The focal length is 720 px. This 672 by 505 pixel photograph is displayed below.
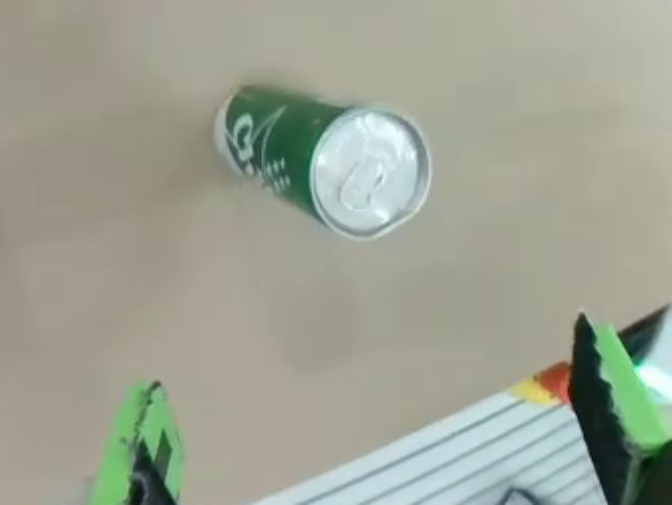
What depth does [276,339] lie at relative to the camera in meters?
0.428

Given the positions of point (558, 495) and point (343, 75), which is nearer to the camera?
point (343, 75)

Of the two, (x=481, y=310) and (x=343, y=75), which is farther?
(x=481, y=310)

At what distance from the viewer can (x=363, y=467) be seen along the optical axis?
0.664m

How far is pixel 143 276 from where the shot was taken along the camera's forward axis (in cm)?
38.3

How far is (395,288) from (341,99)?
0.125 m

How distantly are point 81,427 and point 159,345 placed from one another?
0.220 ft

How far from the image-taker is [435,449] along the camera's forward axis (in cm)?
69.6

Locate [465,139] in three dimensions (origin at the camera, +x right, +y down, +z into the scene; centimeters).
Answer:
(8.2, -7.1, 44.9)

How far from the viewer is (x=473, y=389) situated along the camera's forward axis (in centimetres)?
50.6

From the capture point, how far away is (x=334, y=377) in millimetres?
453

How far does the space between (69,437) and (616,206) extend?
1.362 ft

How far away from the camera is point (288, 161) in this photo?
0.286m

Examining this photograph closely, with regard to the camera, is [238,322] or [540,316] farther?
[540,316]

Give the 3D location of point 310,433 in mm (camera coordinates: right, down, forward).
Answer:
(-16, 116, 457)

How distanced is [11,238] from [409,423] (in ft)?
0.942

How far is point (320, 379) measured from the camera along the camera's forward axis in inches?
17.67

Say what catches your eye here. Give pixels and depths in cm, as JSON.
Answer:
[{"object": "can", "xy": [320, 157], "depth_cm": 26.6}]
